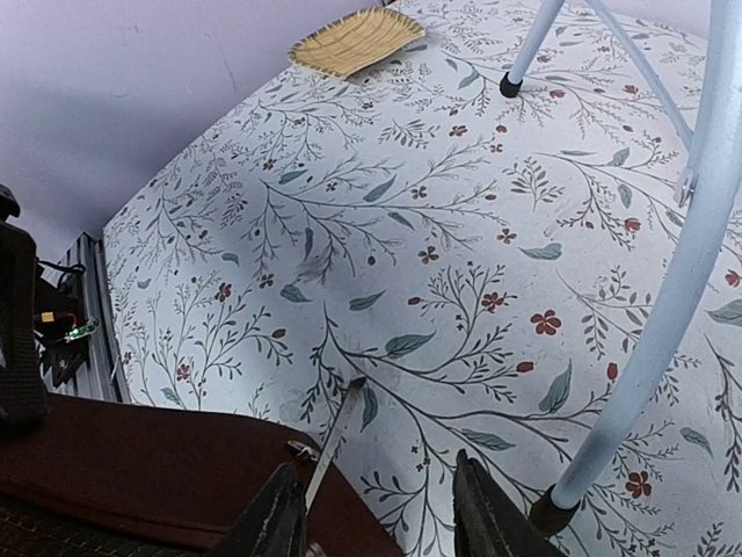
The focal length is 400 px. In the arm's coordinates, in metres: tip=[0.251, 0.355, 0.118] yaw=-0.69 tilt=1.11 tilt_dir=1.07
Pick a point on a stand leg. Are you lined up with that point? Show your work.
Stand leg: pixel (676, 298)
Where the gripper would land if lowered straight down: (455, 499)
Offset right in the image ≈ 0.090 m
Offset up in the image ≈ 0.032 m
Image right, in the arm's axes = (cos(yaw), sin(yaw)) = (cos(-0.69), sin(-0.69)) = (0.771, -0.637)
Image up, in the arm's axes = (-sin(yaw), cos(yaw)) = (0.637, 0.771)
Move = offset right × image right + offset up × image up = 0.090 × (0.771, -0.637) + 0.032 × (0.637, 0.771) = (0.090, -0.033) m
Target = tip + move = (0.251, 0.355) + (0.090, -0.033) = (0.341, 0.322) m
Length of the move = √(0.090² + (-0.033)²) = 0.096 m
Lined up (within 0.02 m)? 0.096 ≥ 0.02, so no
